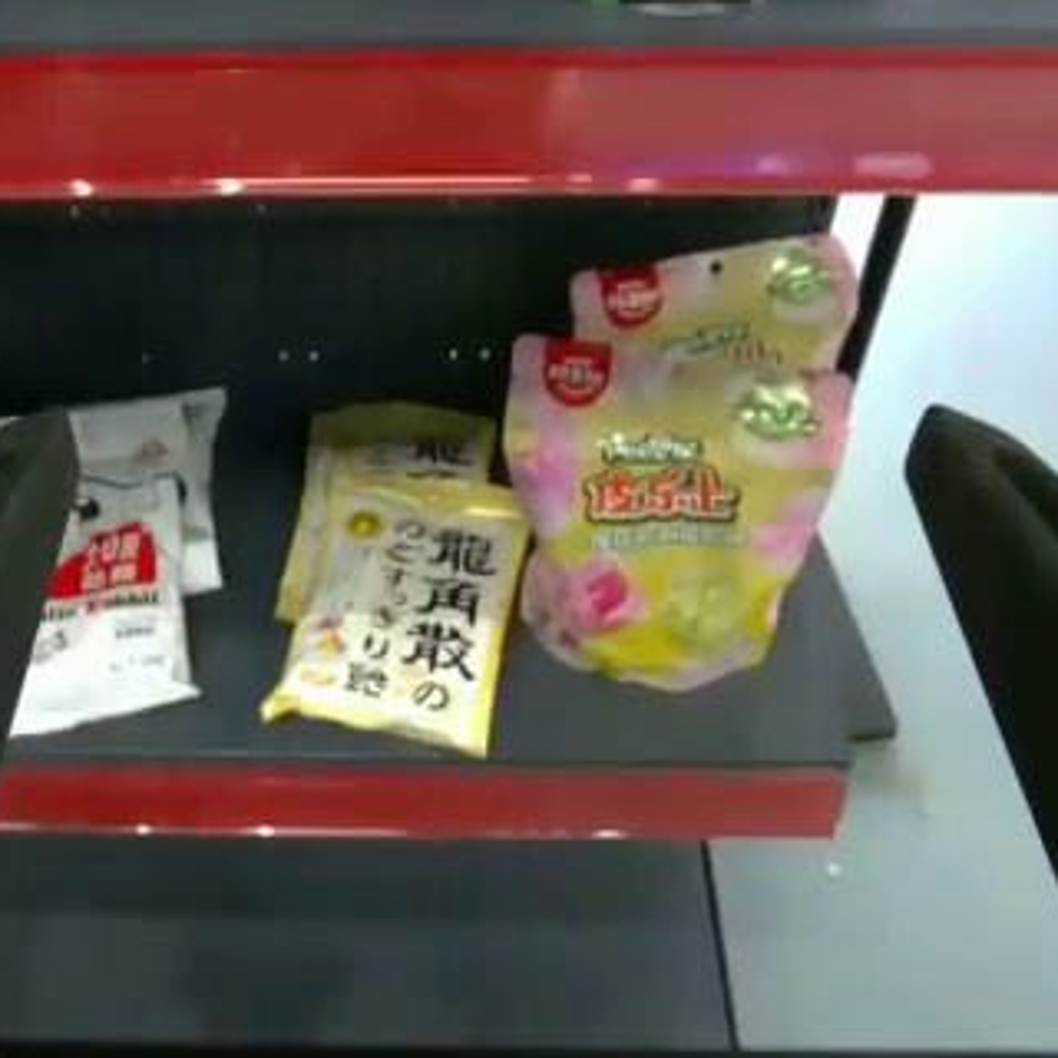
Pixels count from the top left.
| sensor-to-yellow packet at [395, 646] distance | 0.638 metres |
| the yellow packet at [395, 646] breadth | 0.120 metres |
